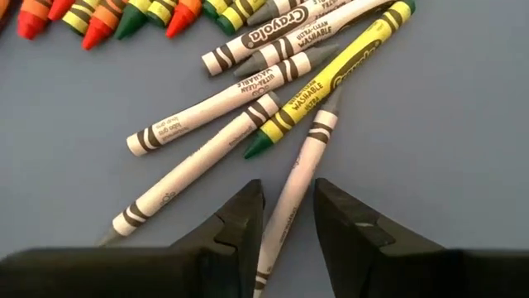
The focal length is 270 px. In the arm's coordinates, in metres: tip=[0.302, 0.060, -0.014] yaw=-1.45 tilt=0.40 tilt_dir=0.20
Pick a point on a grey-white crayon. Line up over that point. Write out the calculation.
Grey-white crayon: pixel (300, 175)
Where the gripper would land: (291, 193)
Offset right in the picture: about 0.003 m
Offset up in the picture: about 0.008 m
Picture right, in the arm's axes = (cos(yaw), sin(yaw)) = (cos(-1.45), sin(-1.45)) = (0.121, -0.993)
Picture up, in the arm's axes = (-sin(yaw), cos(yaw)) = (0.993, 0.121)
Move = offset right * picture right + offset up * picture up = 0.003 * (0.121, -0.993) + 0.008 * (0.993, 0.121) = (0.008, -0.002) m
Target = tip + move = (0.302, 0.060) + (0.008, -0.002) = (0.310, 0.058) m
Distance to move = sqrt(0.008^2 + (-0.002)^2) = 0.008 m
Lined up before moving (within 0.02 m)? 0.008 < 0.02, so yes
